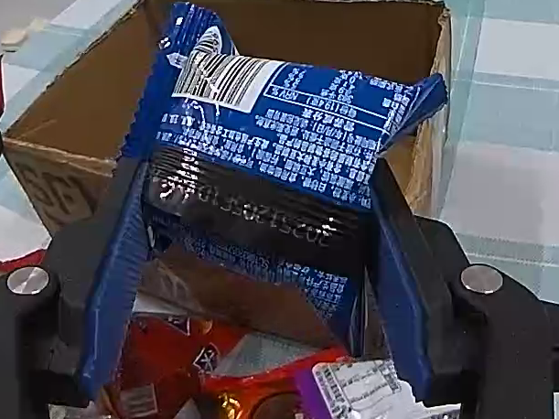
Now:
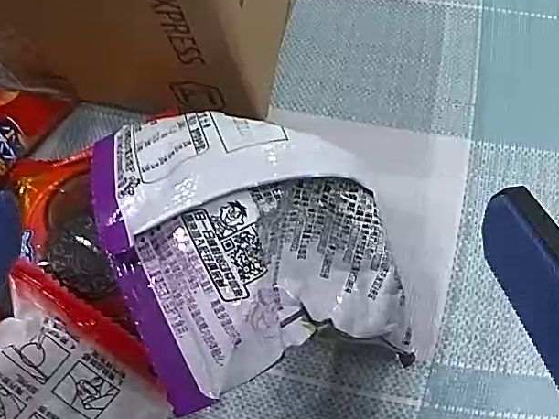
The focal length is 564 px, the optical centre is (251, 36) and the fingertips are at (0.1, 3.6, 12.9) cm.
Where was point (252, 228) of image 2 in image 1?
out of view
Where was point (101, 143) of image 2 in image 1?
[292, 371]
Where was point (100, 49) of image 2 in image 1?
[287, 296]
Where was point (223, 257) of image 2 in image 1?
out of view
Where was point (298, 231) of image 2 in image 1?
out of view
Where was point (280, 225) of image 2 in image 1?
out of view
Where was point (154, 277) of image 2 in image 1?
out of view
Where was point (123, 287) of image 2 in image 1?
out of view
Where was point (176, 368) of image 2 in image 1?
out of view
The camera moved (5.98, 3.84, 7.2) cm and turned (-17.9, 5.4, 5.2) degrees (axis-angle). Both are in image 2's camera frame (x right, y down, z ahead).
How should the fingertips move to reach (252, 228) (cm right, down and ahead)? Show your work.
Same point in image 1: out of view, so can't triangulate
Depth by eye ≈ 13.1 cm
Right of the camera = (x − centre x) × depth / focal length = (252 − 251) × 13.1 / 564 = 0.0 cm
Down from the camera = (y − centre y) × depth / focal length = (228 − 36) × 13.1 / 564 = 4.5 cm
From the fingertips = (right, down, depth) − fingertips = (0.0, 4.5, 13.1) − (0.1, 3.6, 12.9) = (-0.1, 0.9, 0.2) cm
Between the fingers? maybe
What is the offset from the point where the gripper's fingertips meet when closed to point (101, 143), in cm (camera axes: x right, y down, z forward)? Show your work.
Same point in image 1: (292, 371)
Lens distortion: too large to triangulate
Depth by eye ≈ 18.3 cm
Right of the camera ≈ -5.1 cm
Down from the camera ≈ 3.6 cm
From the fingertips = (right, down, depth) − fingertips = (-5.1, 3.6, 18.3) − (0.1, 3.6, 12.9) = (-5.2, 0.0, 5.4) cm
Between the fingers? no
